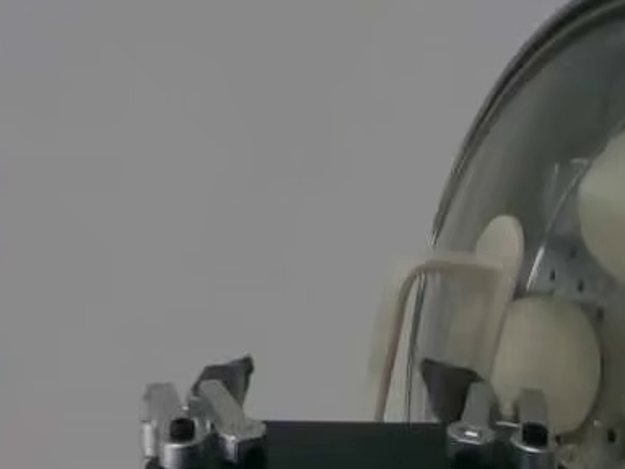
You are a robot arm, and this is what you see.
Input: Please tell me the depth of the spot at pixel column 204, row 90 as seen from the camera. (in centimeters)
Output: Somewhere near 50.5 centimeters.
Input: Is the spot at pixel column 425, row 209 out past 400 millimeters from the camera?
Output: Yes.
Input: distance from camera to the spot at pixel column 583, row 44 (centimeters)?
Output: Estimated at 21.9 centimeters.
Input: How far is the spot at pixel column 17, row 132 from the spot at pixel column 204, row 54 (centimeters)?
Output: approx 18.7 centimeters
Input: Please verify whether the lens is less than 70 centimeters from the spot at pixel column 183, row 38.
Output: Yes.
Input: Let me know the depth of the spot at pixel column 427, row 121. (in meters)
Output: Depth: 0.526 meters.
